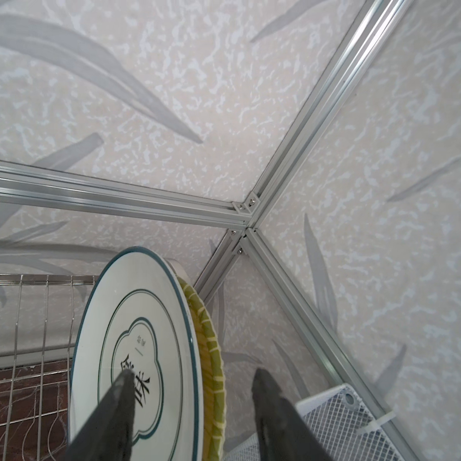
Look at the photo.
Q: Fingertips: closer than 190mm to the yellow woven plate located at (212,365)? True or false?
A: True.
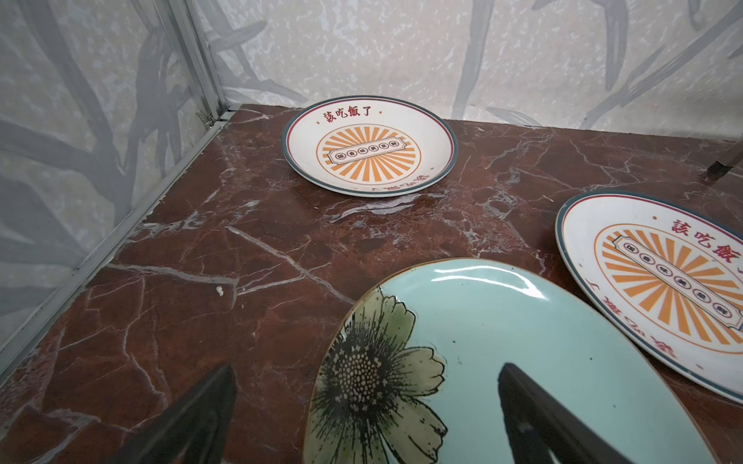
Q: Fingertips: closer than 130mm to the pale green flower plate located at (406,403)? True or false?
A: True.
